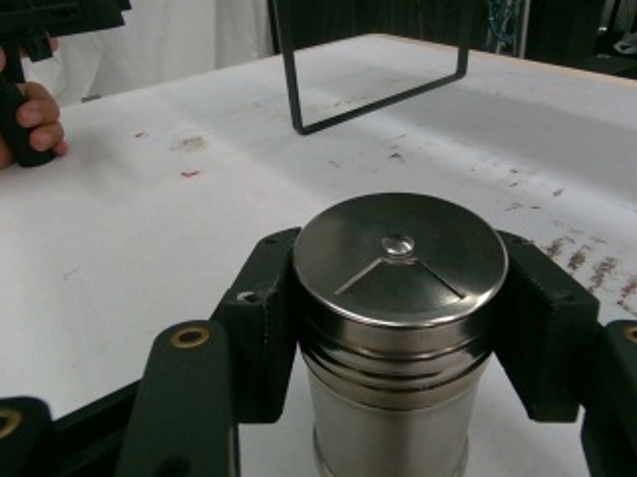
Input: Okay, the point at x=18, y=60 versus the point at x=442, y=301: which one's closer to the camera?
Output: the point at x=442, y=301
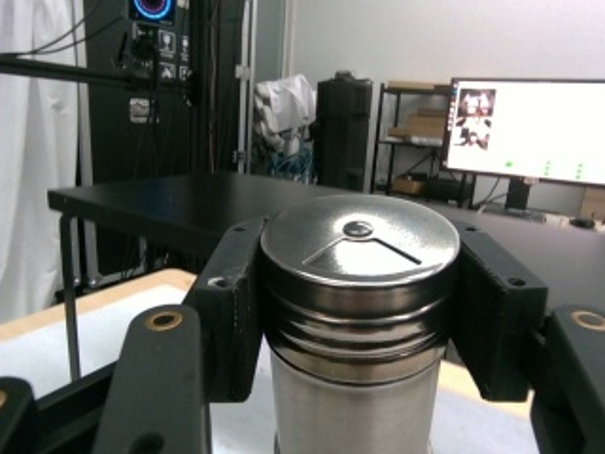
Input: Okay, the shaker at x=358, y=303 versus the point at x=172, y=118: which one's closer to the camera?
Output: the shaker at x=358, y=303
